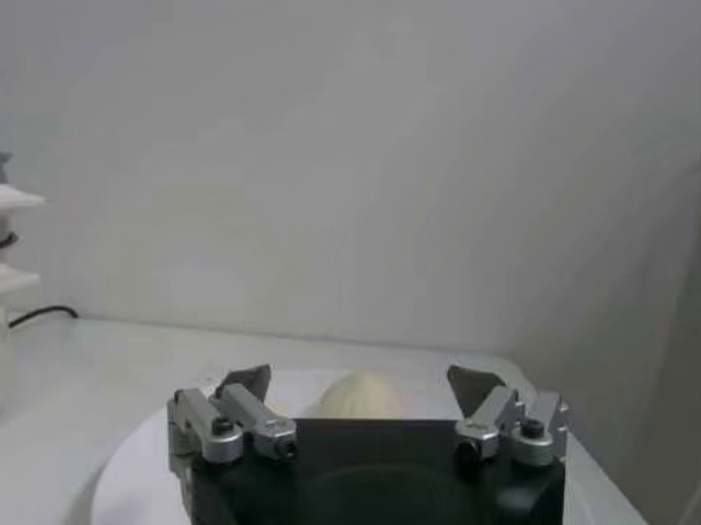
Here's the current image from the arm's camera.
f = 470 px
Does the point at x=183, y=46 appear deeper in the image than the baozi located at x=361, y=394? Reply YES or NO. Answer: YES
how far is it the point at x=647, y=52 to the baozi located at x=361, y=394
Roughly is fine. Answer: About 53 cm apart.
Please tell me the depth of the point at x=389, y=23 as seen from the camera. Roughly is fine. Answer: Roughly 56 cm from the viewpoint.
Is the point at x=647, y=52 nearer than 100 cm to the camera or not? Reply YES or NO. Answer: YES
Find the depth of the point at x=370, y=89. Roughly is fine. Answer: Estimated at 58 cm.
